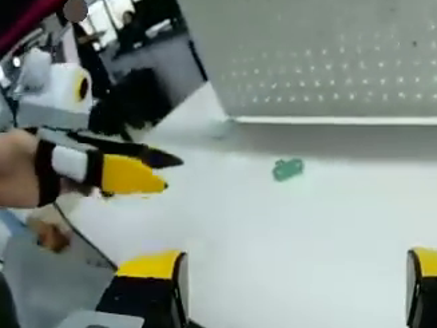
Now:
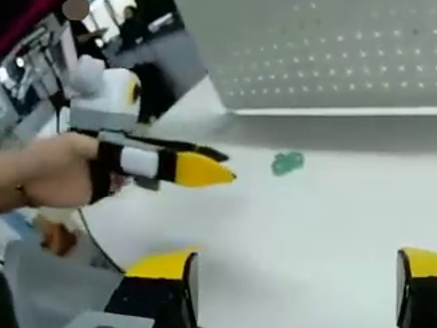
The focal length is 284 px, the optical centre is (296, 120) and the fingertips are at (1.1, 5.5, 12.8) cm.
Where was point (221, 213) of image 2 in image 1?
[222, 216]
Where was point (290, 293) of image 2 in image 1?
[293, 294]
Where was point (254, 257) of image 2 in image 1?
[256, 259]
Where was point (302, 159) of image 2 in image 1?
[302, 166]
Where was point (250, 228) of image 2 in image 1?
[252, 231]
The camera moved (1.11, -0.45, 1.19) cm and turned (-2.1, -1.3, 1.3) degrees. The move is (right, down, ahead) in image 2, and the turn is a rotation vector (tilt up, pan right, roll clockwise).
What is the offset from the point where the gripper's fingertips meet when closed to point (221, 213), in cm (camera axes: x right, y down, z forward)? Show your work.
Same point in image 1: (222, 216)
Lens distortion: small
With the camera's turn undone = (222, 216) rotated by (2.1, 1.3, -1.3) degrees = (232, 206)
Disparity in x = 232 - 221 = 11 px
Pixels from centre = 232 - 296 = -64 px
Depth = (focal length * move right - pixels from centre * move ahead) / disparity = (284 * 1.11 - (-64) * 1.19) / 11 = (315.24 - (-76.16)) / 11 = 391.4 / 11 = 35.6 cm
Right of the camera ~ -10.0 cm
Down from the camera ~ 12.3 cm
Offset = (right, down, depth) - fingertips = (-10.0, 12.3, 35.6) - (1.1, 5.5, 12.8) = (-11.1, 6.8, 22.8) cm
Is that point where the fingertips would close? no
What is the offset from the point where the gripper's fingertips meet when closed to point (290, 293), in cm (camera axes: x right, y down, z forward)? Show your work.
Same point in image 1: (293, 294)
Lens distortion: noticeable, but triangulation still works here
With the camera's turn undone = (293, 294) rotated by (2.1, 1.3, -1.3) degrees = (303, 280)
Disparity in x = 303 - 290 = 13 px
Pixels from centre = 303 - 296 = 7 px
Depth = (focal length * move right - pixels from centre * move ahead) / disparity = (284 * 1.11 - 7 * 1.19) / 13 = (315.24 - 8.33) / 13 = 306.91 / 13 = 23.6 cm
Right of the camera ~ -0.5 cm
Down from the camera ~ 16.6 cm
Offset = (right, down, depth) - fingertips = (-0.5, 16.6, 23.6) - (1.1, 5.5, 12.8) = (-1.6, 11.1, 10.8) cm
Is that point where the fingertips would close? no
